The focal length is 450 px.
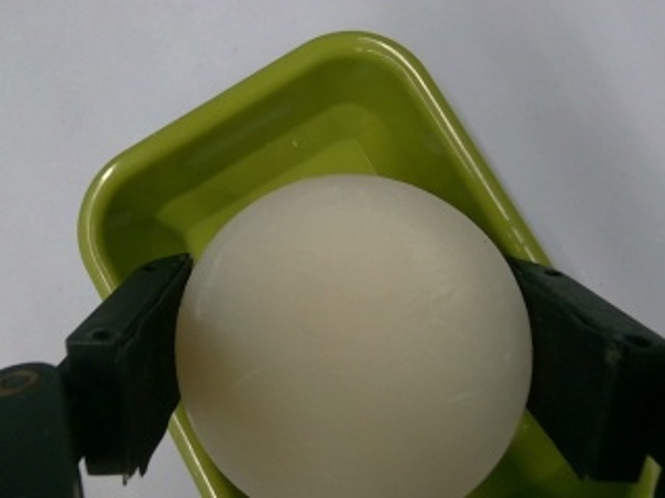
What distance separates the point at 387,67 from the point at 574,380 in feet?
0.239

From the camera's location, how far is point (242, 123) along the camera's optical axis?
0.109 metres

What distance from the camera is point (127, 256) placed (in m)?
0.109

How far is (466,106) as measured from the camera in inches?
5.37

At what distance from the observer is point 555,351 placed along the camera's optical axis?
0.254 feet

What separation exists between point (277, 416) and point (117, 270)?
0.057 metres

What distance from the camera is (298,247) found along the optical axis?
0.245ft

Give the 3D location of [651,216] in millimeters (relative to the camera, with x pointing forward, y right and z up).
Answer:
(132, 89, 9)

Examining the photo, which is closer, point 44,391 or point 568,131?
point 44,391

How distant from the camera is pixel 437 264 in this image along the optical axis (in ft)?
0.245

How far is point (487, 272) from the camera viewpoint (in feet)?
0.254

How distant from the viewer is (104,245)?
0.102 metres

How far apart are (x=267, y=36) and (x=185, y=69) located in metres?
0.028

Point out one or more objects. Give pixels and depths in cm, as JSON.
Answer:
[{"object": "cream ball", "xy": [352, 333], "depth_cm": 7.3}, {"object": "green container", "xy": [171, 177], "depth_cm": 11.2}]

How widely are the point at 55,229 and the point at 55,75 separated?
0.051 metres

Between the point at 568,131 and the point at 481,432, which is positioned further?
the point at 568,131

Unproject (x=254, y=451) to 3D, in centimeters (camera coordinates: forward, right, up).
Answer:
(7.4, -1.3, -3.4)

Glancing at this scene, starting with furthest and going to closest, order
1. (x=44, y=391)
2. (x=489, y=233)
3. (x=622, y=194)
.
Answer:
(x=622, y=194)
(x=489, y=233)
(x=44, y=391)
